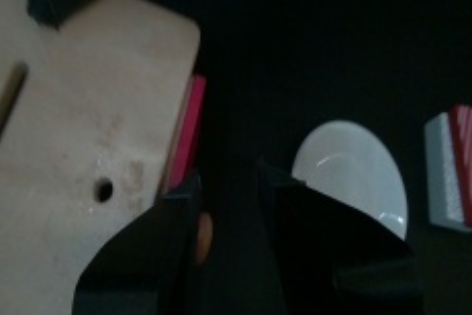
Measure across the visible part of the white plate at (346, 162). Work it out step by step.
Physical size ≈ 8.8 cm
Edges: (305, 139), (404, 195)
Size in pixels = √((404 − 305)² + (195 − 139)²) = 114 px
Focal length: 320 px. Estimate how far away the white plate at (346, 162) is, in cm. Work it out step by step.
Depth = focal length × physical size / size in pixels = 320 × 8.8 / 114 = 24.7 cm
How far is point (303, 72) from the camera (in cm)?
29.0
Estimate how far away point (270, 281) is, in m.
0.246
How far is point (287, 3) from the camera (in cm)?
30.4
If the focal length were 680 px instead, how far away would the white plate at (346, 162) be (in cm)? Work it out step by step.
Depth = focal length × physical size / size in pixels = 680 × 8.8 / 114 = 52.5 cm
